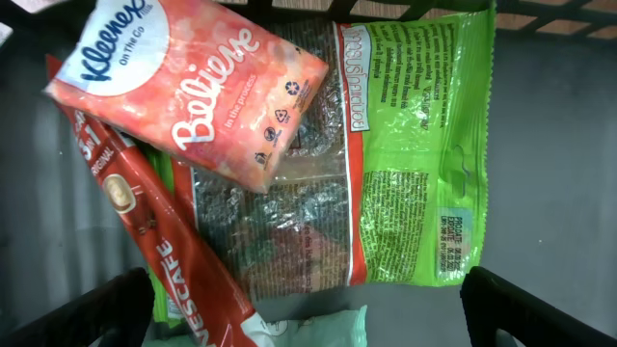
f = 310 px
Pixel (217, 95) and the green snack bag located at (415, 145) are 10 centimeters apart.
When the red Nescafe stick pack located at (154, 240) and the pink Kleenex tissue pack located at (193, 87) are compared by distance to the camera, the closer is the pink Kleenex tissue pack.
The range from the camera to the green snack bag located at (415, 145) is 15 centimeters.
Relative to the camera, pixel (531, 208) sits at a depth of 21 centimeters.
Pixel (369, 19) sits 14 centimeters from the camera.
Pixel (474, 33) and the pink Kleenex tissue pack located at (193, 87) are 13 centimeters apart.
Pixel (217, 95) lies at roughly 10 centimeters from the camera.
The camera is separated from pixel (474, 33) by 14 centimeters.
